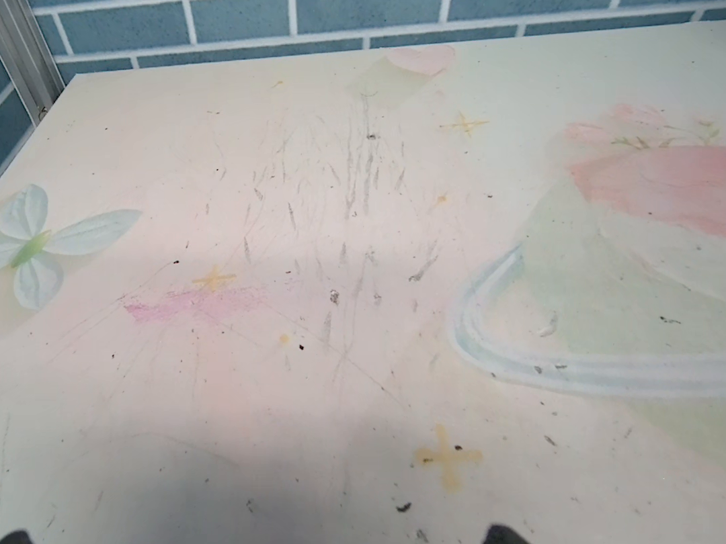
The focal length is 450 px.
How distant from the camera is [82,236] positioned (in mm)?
256

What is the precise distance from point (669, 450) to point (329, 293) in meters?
0.143

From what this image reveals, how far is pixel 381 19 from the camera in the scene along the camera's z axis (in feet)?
1.357

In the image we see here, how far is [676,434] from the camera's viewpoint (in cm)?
20.2

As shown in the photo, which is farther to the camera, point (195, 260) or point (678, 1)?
point (678, 1)

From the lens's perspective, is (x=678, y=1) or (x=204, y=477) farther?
(x=678, y=1)

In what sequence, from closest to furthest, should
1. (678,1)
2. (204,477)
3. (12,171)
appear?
(204,477) < (12,171) < (678,1)

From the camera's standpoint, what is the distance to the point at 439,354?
0.217m

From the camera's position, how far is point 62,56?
40.0 cm

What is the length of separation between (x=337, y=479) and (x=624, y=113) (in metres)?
0.296

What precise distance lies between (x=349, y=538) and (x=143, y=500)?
0.081m

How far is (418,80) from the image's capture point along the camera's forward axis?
377 mm

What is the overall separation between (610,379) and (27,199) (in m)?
0.351

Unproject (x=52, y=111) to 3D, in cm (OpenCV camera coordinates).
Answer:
(-27.3, -13.4, 35.1)

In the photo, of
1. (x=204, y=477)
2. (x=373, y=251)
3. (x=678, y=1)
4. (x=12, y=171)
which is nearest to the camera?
(x=204, y=477)

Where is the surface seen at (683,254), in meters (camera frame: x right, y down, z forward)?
(0.149, -0.007, 0.264)

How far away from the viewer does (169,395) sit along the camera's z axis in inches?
7.57

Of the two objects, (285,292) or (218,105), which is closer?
(285,292)

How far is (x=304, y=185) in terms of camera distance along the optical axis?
0.293 m

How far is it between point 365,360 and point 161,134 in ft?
0.784

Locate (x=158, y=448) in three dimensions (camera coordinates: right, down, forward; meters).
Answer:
(-0.087, 0.071, 0.177)

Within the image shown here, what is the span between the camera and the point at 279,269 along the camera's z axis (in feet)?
0.805

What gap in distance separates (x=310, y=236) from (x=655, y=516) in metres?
0.180
